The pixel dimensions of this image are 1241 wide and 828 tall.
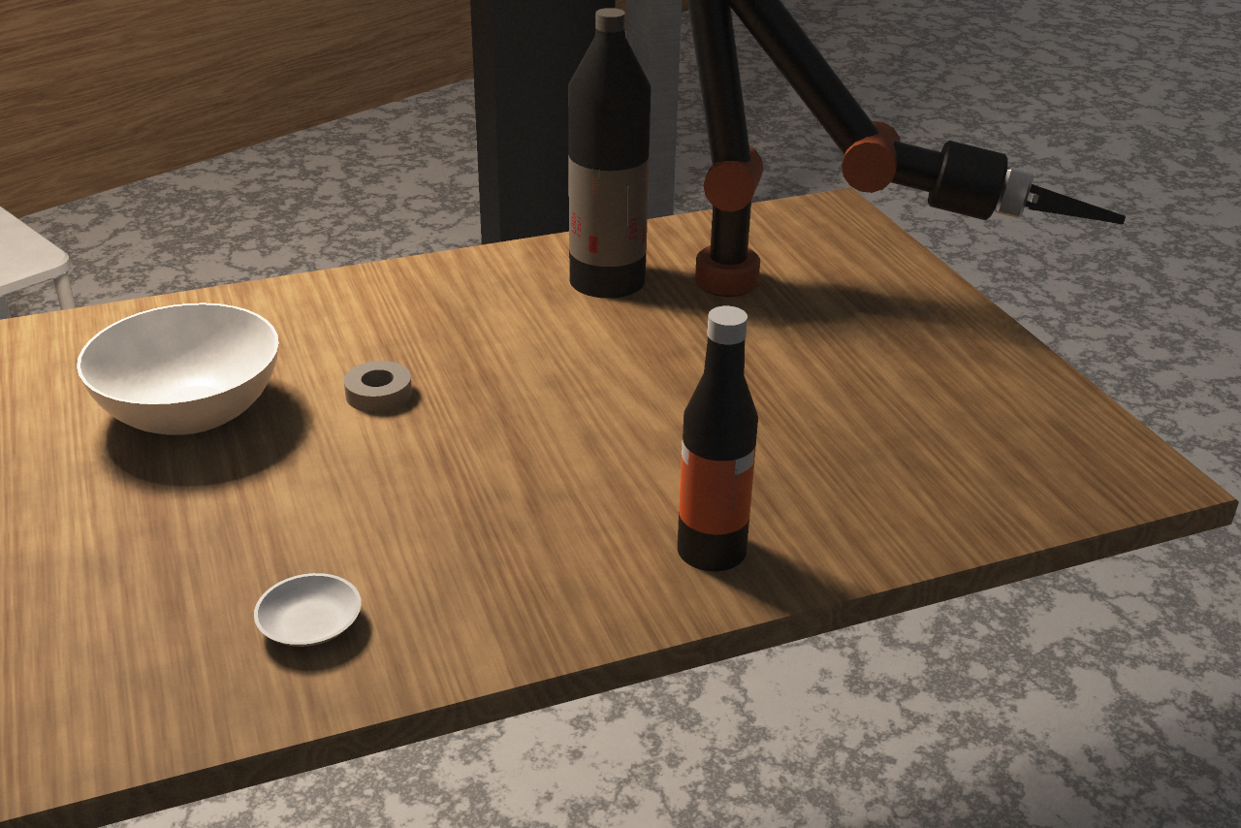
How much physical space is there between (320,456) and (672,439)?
33.3cm

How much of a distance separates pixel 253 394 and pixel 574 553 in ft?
1.163

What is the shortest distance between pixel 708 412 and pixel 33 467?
2.099 feet

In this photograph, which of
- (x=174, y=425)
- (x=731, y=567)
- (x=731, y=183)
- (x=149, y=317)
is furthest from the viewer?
(x=731, y=183)

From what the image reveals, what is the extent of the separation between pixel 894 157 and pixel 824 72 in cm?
11.3

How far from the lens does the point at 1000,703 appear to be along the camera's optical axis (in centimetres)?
228.4

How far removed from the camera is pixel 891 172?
1.395 meters

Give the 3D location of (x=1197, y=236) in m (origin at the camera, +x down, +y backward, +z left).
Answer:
(-0.497, -3.776, -1.614)

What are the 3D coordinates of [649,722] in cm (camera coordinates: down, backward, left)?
(51.1, -223.5, -4.7)

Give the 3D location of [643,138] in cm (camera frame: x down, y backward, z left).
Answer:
(-29.4, -144.2, -2.4)

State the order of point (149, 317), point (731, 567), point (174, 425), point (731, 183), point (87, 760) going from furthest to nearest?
point (731, 183)
point (149, 317)
point (174, 425)
point (731, 567)
point (87, 760)

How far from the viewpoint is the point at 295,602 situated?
1093mm

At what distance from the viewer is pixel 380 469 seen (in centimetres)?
125.2

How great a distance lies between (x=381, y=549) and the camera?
1.157 m

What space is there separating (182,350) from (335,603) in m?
0.413

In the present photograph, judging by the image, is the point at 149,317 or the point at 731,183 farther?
the point at 731,183

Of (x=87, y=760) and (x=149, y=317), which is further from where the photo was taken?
(x=149, y=317)

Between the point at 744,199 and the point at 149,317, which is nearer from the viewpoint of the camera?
the point at 149,317

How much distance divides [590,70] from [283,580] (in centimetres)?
62.7

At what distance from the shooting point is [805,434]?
1.310m

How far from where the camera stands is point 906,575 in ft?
3.737

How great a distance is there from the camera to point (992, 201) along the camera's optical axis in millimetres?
1385

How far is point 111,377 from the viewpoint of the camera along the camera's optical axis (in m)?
1.319
